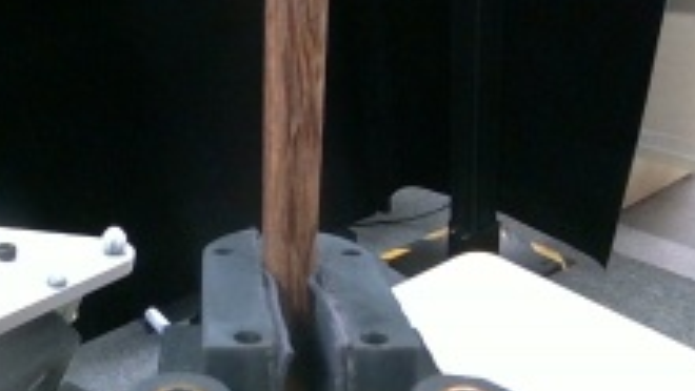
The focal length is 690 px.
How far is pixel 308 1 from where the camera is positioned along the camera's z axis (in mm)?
86

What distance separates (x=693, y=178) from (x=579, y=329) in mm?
1813

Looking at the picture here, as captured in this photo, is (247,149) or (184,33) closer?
(184,33)

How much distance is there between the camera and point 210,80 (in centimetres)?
138.0

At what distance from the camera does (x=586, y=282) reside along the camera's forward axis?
1.777m

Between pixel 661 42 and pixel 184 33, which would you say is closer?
pixel 184 33

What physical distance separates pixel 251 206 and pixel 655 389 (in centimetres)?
115.1

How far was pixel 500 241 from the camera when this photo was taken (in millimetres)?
1864

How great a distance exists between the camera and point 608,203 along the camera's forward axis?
4.815 feet

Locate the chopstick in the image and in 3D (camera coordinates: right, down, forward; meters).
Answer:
(298, 26), at (-0.006, -0.021, 0.087)

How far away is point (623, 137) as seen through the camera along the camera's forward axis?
1.391 meters

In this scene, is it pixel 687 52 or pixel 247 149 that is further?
pixel 687 52

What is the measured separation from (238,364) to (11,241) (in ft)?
0.283

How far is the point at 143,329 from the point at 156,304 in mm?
68

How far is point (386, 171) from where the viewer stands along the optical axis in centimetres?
184.3

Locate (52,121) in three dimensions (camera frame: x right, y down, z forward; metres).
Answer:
(-0.532, -0.137, 1.180)

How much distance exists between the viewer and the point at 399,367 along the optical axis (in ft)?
0.256

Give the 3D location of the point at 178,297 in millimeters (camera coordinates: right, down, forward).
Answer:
(-385, 233, 1512)
